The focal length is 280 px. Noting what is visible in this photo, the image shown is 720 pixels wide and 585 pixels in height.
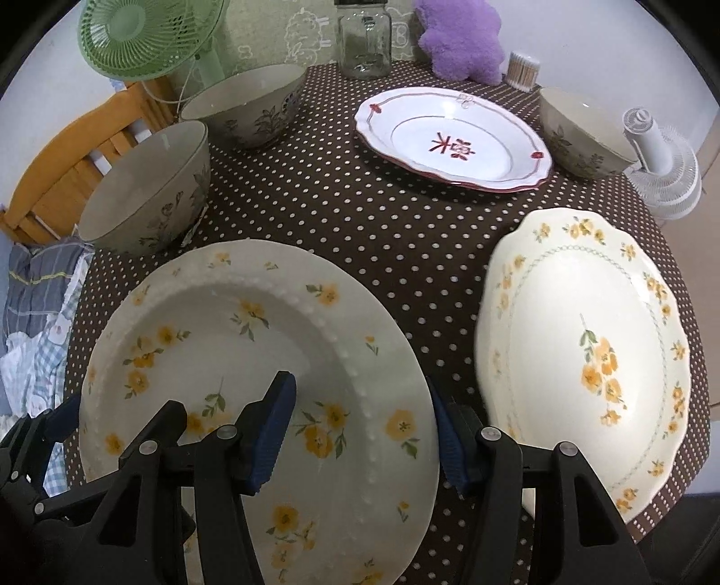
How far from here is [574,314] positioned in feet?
0.464

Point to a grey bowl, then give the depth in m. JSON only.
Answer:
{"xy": [144, 189], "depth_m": 0.167}

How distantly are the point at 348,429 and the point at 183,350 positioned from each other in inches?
4.13

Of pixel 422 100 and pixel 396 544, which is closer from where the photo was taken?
pixel 396 544

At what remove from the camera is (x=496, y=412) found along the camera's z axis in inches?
3.87

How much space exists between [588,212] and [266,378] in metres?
0.237

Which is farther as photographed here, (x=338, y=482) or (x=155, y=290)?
(x=155, y=290)

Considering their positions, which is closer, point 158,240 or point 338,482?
point 338,482

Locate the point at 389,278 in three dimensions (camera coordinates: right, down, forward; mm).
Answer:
(19, -18, 168)

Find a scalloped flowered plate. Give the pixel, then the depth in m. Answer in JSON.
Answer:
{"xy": [585, 360], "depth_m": 0.129}

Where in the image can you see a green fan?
[149,35]

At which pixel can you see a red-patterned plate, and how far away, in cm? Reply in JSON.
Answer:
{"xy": [450, 134], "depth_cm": 22.1}

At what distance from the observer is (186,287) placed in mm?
131

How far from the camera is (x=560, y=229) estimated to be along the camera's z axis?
5.74 inches

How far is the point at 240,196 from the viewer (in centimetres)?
20.7

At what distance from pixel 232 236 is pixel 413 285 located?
0.447 feet

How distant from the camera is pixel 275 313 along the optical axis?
12.7 centimetres

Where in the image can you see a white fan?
(665, 166)

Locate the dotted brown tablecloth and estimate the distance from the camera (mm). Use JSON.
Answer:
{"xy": [360, 216], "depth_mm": 189}

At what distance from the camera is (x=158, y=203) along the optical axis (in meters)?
0.123

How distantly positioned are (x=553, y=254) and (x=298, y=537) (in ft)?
0.711

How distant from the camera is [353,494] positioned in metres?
0.088

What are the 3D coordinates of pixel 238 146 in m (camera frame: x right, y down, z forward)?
(-0.110, -0.149, 0.208)
